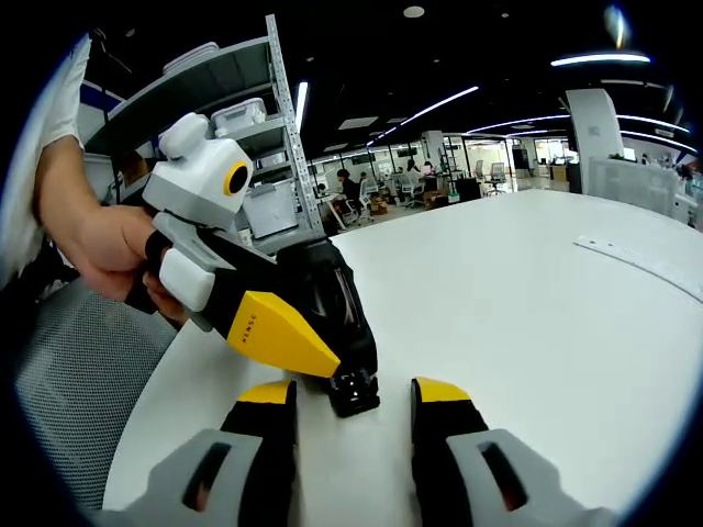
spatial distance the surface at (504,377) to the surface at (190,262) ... 7 inches
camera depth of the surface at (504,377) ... 4 inches
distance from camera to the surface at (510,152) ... 181 inches
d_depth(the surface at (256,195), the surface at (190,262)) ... 38 inches
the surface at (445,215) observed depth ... 20 inches
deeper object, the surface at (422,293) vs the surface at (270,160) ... the surface at (270,160)
